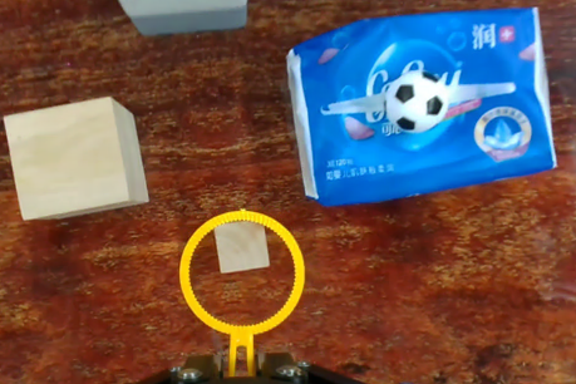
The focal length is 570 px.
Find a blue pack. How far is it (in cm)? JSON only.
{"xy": [421, 104], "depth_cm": 31.5}
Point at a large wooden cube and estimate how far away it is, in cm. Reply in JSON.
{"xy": [75, 149], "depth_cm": 31.6}
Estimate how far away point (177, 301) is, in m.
0.377
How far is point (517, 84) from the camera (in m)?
0.330
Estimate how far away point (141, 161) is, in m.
0.374
